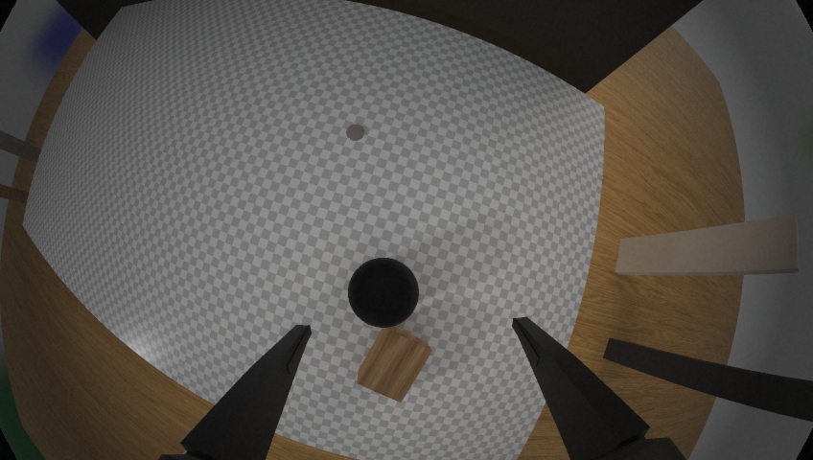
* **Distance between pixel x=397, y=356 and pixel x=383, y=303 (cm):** 6.3 centimetres
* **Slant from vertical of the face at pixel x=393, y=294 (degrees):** 90°
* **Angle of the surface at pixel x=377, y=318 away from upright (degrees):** 7°
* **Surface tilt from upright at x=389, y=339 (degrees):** 89°
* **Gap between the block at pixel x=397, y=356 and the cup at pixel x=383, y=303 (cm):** 0.8 centimetres
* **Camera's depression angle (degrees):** 81°
